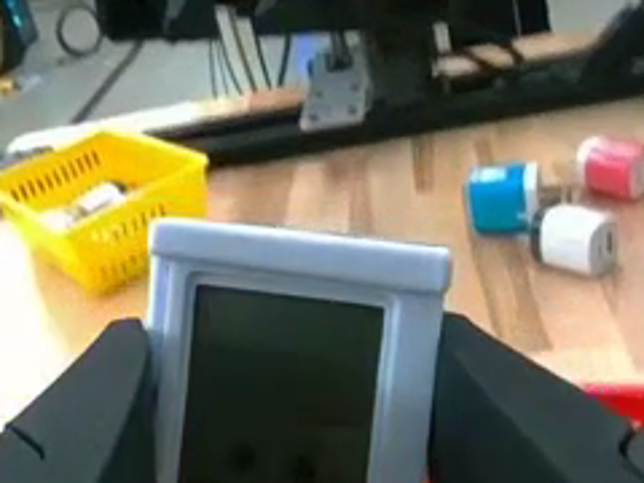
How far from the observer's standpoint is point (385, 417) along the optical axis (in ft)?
0.310

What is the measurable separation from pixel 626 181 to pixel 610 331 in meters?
0.119

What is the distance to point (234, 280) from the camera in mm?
94

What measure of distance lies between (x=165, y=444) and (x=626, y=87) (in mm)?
596

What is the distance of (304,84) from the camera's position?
0.767m

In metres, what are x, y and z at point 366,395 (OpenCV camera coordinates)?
(0.004, 0.016, 0.094)

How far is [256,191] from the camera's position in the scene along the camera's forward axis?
0.627 metres

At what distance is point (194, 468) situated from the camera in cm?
9.5

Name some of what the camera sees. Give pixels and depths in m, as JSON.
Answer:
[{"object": "white block", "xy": [277, 411], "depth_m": 0.095}]

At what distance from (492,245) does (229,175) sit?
0.241 meters

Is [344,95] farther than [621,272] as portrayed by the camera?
Yes

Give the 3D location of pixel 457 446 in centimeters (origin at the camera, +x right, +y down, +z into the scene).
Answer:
(1.3, 2.0, 9.0)

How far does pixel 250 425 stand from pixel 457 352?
0.023 m

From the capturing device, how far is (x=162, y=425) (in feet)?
0.301

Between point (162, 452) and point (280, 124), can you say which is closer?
point (162, 452)

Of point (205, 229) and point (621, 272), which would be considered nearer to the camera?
point (205, 229)

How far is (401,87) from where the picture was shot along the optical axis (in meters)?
0.661

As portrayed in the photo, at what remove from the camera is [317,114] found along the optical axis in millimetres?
675
